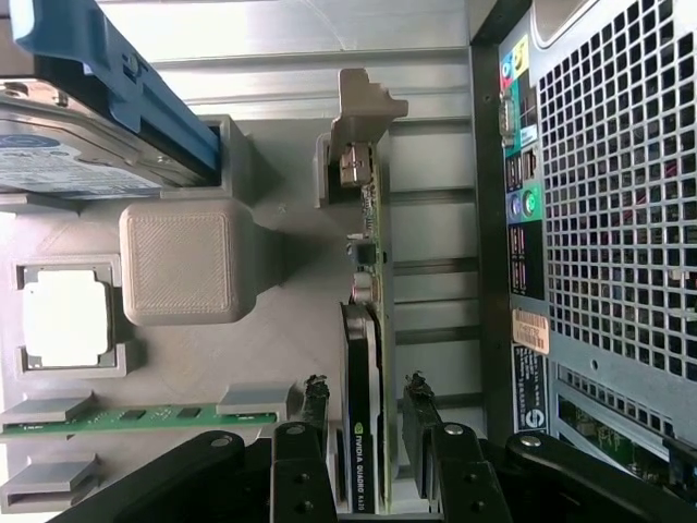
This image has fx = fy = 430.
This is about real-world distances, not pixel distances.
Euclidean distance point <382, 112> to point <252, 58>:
0.156 meters.
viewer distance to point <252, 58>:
0.240 meters.
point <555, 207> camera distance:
0.182 meters.
